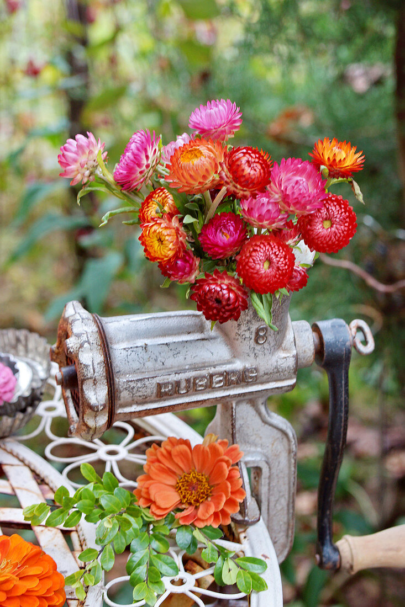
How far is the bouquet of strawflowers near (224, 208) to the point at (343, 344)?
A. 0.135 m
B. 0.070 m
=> A
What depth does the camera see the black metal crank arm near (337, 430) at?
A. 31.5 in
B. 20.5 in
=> B
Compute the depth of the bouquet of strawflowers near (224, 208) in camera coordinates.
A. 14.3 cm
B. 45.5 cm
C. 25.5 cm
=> B
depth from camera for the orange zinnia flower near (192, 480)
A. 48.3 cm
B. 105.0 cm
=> A
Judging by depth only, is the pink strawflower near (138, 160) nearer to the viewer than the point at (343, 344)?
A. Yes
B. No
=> A
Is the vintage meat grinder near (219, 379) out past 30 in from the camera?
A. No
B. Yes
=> A
